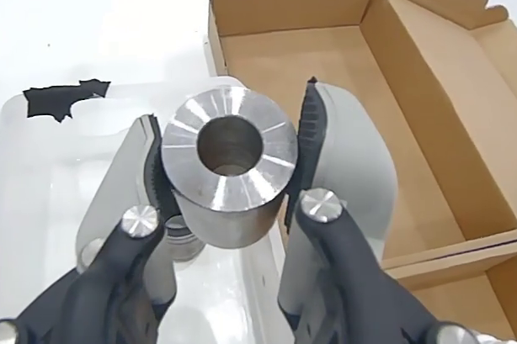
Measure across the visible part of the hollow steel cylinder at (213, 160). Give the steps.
Actual size ≈ 3.7 cm
Endpoints: (162, 141), (286, 188)
Size in the image = sqrt((286 - 162)^2 + (188 - 141)^2) = 133 px
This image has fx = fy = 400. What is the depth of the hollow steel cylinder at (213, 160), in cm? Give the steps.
Depth = focal length * actual size / size in the image = 400 * 3.7 / 133 = 11.1 cm
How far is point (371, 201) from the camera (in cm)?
9.7
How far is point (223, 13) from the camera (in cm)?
46.5
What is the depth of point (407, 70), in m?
0.45
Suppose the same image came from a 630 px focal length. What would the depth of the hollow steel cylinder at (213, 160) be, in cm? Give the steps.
Depth = focal length * actual size / size in the image = 630 * 3.7 / 133 = 17.5 cm
